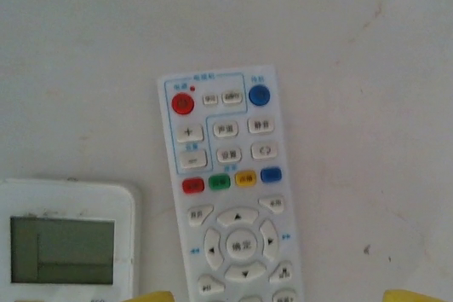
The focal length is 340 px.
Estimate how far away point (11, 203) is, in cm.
12.6
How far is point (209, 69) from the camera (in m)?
0.145
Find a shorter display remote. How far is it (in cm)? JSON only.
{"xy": [60, 251], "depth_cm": 13.0}
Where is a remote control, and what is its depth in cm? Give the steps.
Pixel: (234, 234)
Edge pixels: (181, 239), (295, 224)
Size in pixels = sqrt((295 - 181)^2 + (239 - 224)^2) = 115 px
Physical size: about 4.7 cm
Distance = focal length * physical size / size in pixels = 340 * 4.7 / 115 = 13.9 cm
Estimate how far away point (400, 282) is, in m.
0.168
